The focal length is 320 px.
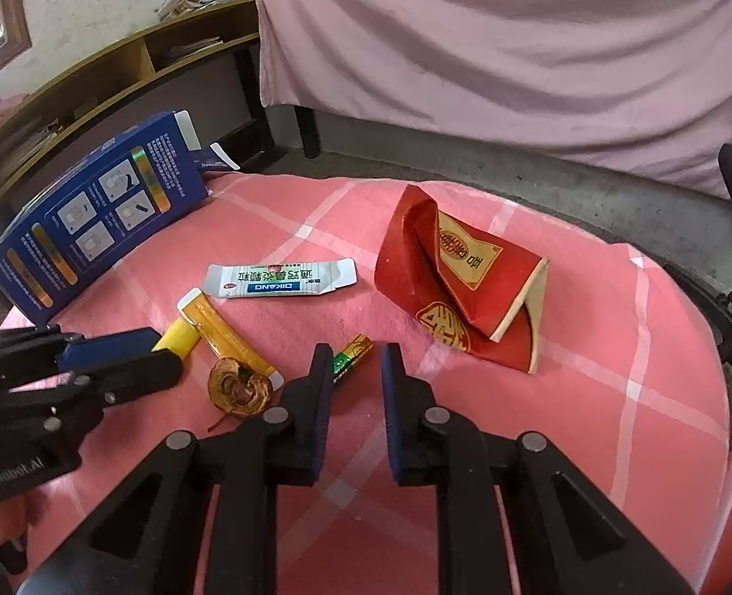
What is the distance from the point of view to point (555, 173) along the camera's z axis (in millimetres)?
773

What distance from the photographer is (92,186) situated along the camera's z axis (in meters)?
0.141

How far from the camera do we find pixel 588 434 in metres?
0.098

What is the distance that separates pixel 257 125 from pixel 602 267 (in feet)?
4.622

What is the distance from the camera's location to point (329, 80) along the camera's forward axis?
2.608 feet

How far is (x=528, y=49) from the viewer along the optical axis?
1.636 ft

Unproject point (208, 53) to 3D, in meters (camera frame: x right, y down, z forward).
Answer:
(-0.437, -0.673, 0.606)

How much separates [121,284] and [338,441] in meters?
0.167

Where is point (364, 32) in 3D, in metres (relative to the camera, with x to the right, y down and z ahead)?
(0.002, -0.713, 0.642)

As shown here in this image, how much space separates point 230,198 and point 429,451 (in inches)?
8.56

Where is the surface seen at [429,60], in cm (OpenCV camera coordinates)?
(17.2, -60.7, 64.4)

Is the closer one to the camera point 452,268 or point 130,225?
point 452,268

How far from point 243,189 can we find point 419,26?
727 millimetres

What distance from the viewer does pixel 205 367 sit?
0.131 m

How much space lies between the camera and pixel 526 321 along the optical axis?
126 mm

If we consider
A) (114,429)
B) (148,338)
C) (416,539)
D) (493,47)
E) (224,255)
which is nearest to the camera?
(416,539)

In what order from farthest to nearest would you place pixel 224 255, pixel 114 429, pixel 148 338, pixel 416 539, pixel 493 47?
1. pixel 493 47
2. pixel 224 255
3. pixel 148 338
4. pixel 114 429
5. pixel 416 539

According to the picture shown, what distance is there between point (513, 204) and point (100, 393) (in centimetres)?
24.5

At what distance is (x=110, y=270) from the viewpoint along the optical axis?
0.562 feet

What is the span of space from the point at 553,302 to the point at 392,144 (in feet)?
3.401

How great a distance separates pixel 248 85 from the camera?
104.7 centimetres

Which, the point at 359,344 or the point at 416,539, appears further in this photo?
the point at 359,344

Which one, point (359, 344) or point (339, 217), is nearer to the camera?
point (359, 344)
